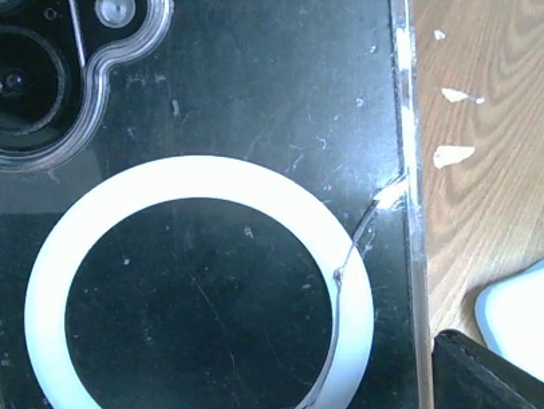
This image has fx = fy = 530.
[request] Work out how far the black phone at <182, 93> is from the camera's viewpoint.
[reply] 2.9 in
[request] How far is pixel <445, 6> located from the black phone at <182, 93>?
[reply] 10.7 in
[request] Camera-to-pixel <393, 134> range?
[reply] 3.2 in
